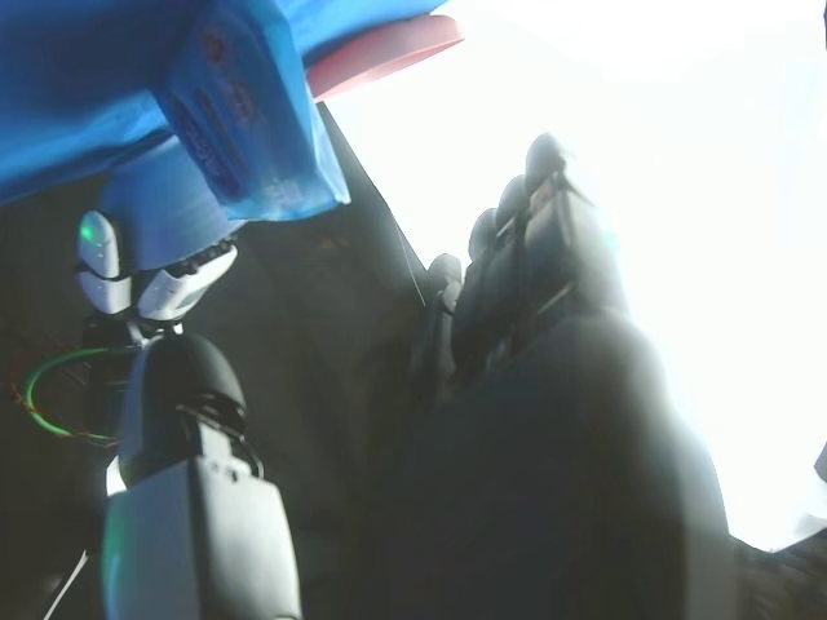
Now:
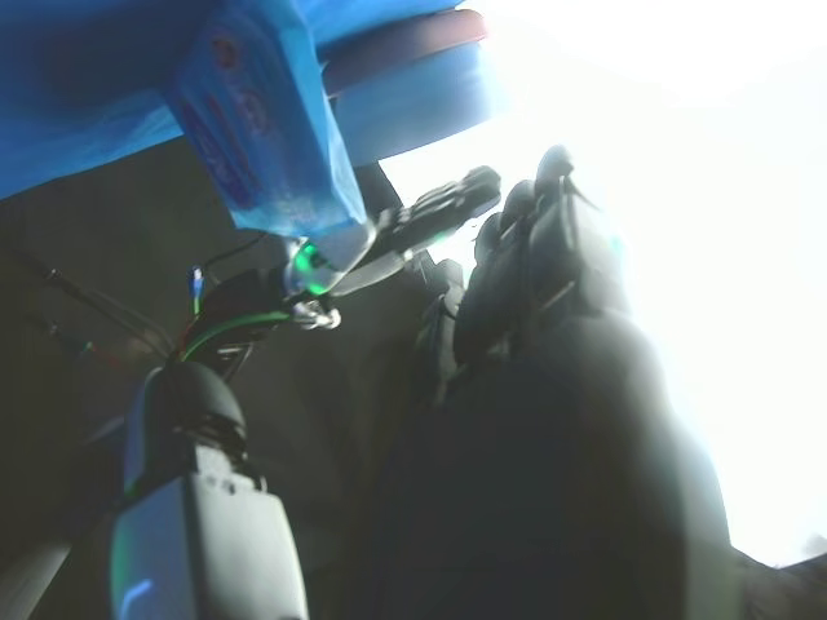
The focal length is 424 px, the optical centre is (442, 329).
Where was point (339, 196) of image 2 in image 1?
[323, 178]
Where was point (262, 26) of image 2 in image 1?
[249, 22]
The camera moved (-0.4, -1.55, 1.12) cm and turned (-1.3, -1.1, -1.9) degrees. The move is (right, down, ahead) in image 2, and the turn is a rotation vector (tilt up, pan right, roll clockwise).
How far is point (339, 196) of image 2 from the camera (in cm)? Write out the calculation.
Same point in image 1: (323, 178)
Lens distortion: small
Corrected for the turn = (323, 178) rotated by (1.3, 1.1, 1.9) degrees = (336, 164)
Shift in y = 164 - 196 = -32 px
Pixels from centre = 164 - 329 = -165 px
Depth = (focal length × move down - pixels from centre × move ahead) / shift = (424 × (-1.55) - (-165) × 1.12) / (-32) = (-657.2 - (-184.8)) / (-32) = -472.4 / (-32) = 14.8 cm
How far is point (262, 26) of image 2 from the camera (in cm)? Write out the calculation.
Same point in image 1: (249, 22)
Lens distortion: small
Corrected for the turn = (249, 22) rotated by (1.3, 1.1, 1.9) degrees = (266, 4)
Shift in y = 4 - 26 = -22 px
Pixels from centre = 4 - 329 = -325 px
Depth = (focal length × move down - pixels from centre × move ahead) / shift = (424 × (-1.55) - (-325) × 1.12) / (-22) = (-657.2 - (-364)) / (-22) = -293.2 / (-22) = 13.3 cm
